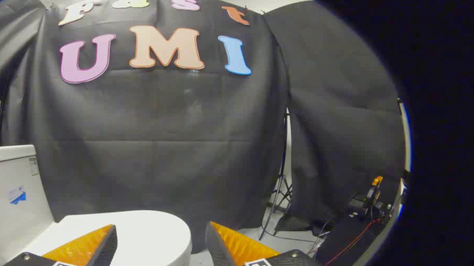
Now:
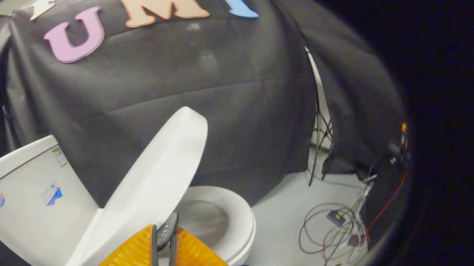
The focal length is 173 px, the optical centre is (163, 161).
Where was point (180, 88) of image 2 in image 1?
[154, 135]
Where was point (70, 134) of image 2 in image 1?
[48, 149]
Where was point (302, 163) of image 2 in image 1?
[256, 220]
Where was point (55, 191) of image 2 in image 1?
[20, 193]
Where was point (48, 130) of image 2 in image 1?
[30, 139]
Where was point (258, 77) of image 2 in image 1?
[227, 136]
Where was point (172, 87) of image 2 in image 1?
[148, 132]
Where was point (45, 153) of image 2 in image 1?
[23, 159]
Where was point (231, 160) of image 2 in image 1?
[183, 208]
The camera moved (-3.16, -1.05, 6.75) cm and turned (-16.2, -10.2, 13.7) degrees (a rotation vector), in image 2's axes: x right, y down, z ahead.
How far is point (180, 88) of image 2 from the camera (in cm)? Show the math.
Same point in image 1: (154, 135)
Lens distortion: too large to triangulate
Depth by eye ≈ 59.4 cm
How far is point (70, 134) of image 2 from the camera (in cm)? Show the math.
Same point in image 1: (48, 149)
Lens distortion: too large to triangulate
Depth by eye ≈ 68.9 cm
